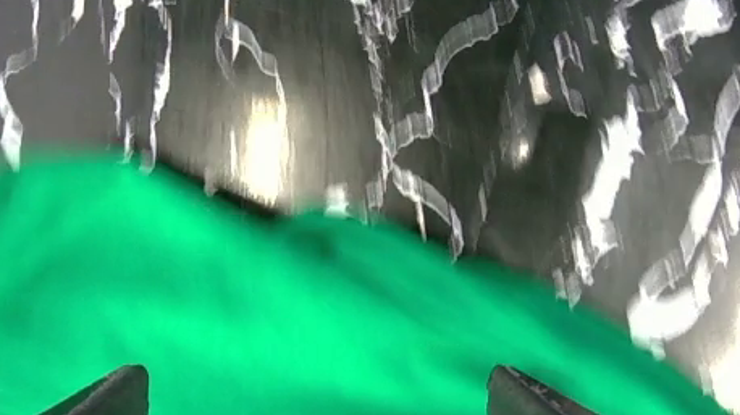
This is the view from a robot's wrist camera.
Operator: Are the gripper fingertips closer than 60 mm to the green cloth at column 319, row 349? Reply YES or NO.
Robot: NO
